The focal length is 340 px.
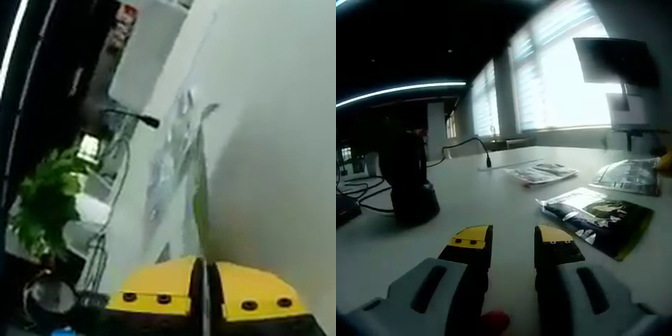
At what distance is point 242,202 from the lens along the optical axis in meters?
0.19

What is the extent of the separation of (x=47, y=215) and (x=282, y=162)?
923mm

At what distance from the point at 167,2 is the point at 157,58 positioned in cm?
20.9

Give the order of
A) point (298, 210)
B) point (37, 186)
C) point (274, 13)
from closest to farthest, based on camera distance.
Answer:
point (298, 210) < point (274, 13) < point (37, 186)

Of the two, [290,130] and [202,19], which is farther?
[202,19]

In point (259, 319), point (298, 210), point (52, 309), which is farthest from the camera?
point (52, 309)

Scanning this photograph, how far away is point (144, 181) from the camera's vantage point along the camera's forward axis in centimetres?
59.1

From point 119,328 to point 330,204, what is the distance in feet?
0.28

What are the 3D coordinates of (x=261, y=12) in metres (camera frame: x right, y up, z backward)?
(0.081, 0.136, -0.267)

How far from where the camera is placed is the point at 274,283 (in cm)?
9.4

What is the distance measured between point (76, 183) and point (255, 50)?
848mm

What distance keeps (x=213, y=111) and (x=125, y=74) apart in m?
1.03

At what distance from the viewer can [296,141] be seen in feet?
0.50

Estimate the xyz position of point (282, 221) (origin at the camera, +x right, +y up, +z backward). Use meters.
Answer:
(0.050, -0.025, -0.144)

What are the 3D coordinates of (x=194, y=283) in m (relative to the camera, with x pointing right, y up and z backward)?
(0.007, -0.035, -0.098)

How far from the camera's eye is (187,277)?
102 mm

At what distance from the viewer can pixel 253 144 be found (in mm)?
201

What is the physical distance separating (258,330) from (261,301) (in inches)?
0.51

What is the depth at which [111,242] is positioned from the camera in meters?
0.79

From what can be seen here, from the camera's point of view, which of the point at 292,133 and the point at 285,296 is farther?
the point at 292,133

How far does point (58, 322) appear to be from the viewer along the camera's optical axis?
0.47 m

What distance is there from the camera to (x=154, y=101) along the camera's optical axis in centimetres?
98.3

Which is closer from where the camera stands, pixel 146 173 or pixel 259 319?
pixel 259 319
